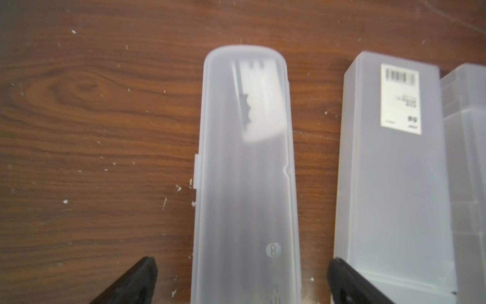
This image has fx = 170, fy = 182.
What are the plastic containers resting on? They are resting on a dark brown wood-grain surface.
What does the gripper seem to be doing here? It seems to be lining up to pick up one of the plastic cases.
How far ahead of your fingertips is the rounded case seen at (x=247, y=157), counting only the way the gripper faces? 6.5 cm.
Relative to the gripper's current aim, how far over and up or down is the spot seen at (x=389, y=171)? 11.1 cm right, 2.4 cm up.
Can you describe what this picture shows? It shows a few long translucent plastic cases, one with a white barcode label, on a brown wood-grain surface speckled with small bits, with dark gripper tips at the bottom edge.
how far sideways is the rounded case seen at (x=247, y=157) from the tool tip 0.3 cm right.
